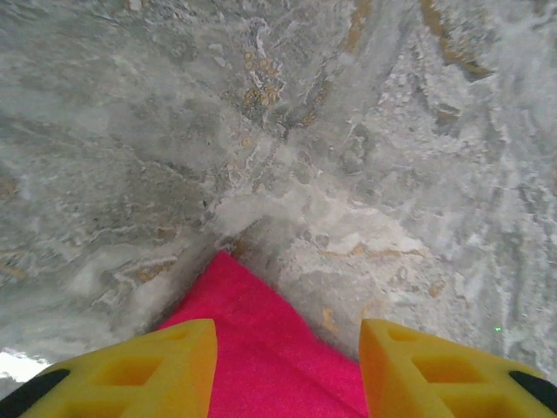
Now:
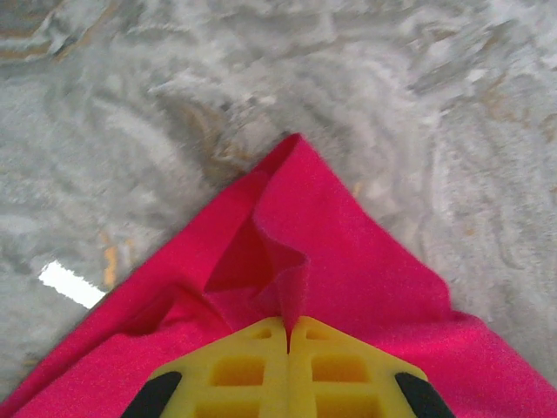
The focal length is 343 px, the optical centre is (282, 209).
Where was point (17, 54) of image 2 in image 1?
out of view
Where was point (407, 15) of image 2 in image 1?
[78, 267]
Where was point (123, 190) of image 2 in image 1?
out of view
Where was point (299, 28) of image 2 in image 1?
out of view
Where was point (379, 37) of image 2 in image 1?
[42, 309]
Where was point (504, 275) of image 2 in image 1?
out of view
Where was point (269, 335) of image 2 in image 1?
on the gripper
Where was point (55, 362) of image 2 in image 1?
out of view
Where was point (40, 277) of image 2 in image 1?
out of view
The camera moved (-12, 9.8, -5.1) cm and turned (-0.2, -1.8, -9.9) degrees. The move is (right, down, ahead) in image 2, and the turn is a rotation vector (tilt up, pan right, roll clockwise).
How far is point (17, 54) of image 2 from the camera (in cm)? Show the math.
In image 1: out of view, so can't triangulate
Depth ≈ 12.9 cm
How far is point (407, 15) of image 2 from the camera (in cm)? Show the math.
In image 1: (78, 267)
Lens distortion: small
Without the rotation = (78, 267) rotated by (0.2, 1.8, 9.9) degrees = (86, 230)
Parallax in x = 86 - 407 = -321 px
Pixels from centre = 86 - 282 = -196 px
Depth = (focal length * move right - pixels from centre * move ahead) / parallax = (343 * (-12) - (-196) * (-5.1)) / (-321) = (-4116 - 999.6) / (-321) = -5115.6 / (-321) = 15.9 cm
